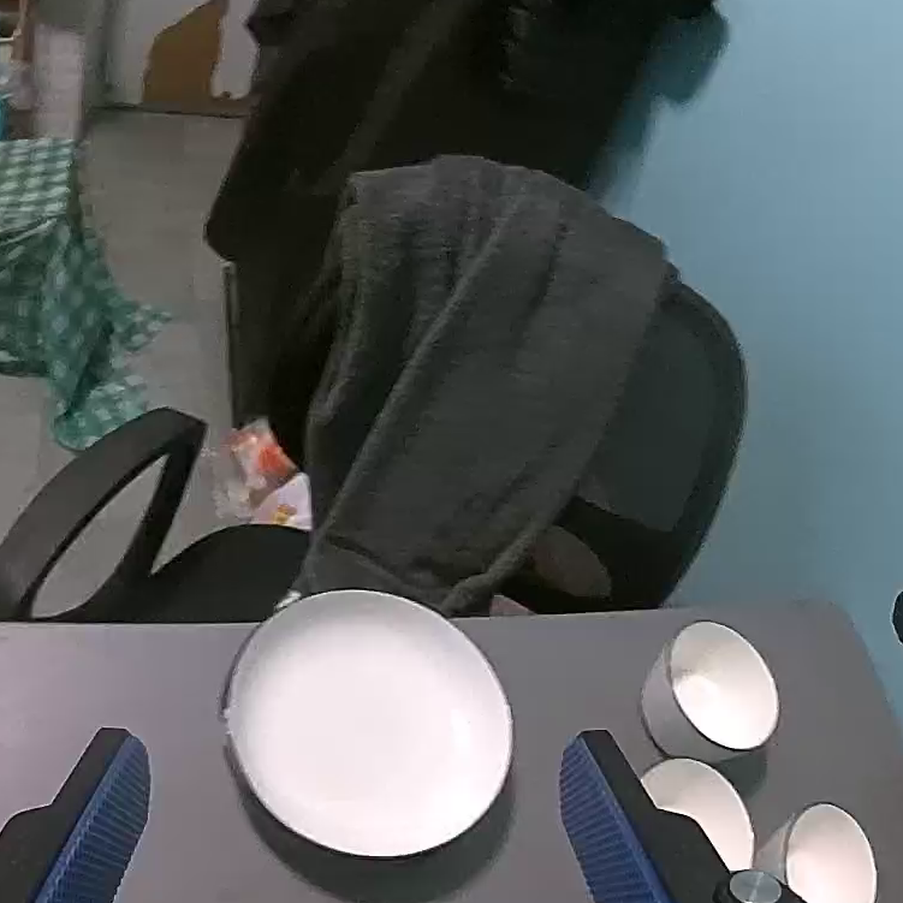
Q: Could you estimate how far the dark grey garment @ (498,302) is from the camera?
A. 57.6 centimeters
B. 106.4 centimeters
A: A
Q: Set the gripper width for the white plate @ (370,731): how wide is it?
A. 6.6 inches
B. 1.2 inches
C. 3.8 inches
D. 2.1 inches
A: A
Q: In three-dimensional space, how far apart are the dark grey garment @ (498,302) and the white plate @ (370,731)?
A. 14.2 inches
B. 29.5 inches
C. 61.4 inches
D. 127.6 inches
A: A
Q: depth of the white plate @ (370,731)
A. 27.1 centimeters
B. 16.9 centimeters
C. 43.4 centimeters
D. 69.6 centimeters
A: C
